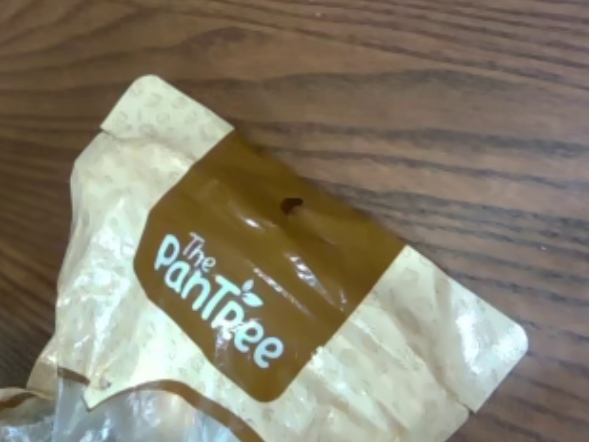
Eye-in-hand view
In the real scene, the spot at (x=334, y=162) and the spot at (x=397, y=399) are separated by 8.0 cm, point to point.
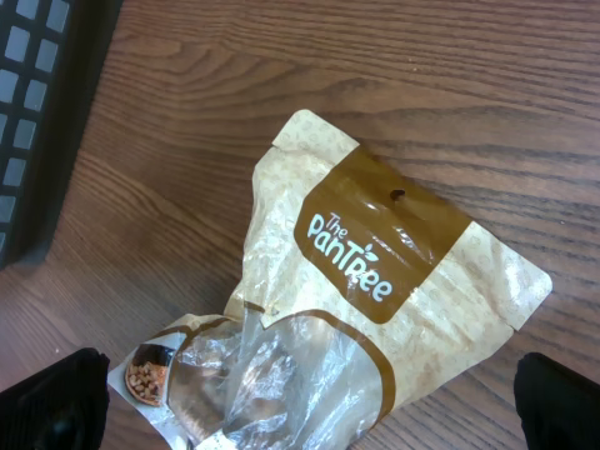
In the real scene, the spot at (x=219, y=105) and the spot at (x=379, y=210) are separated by 17.2 cm, point to point.
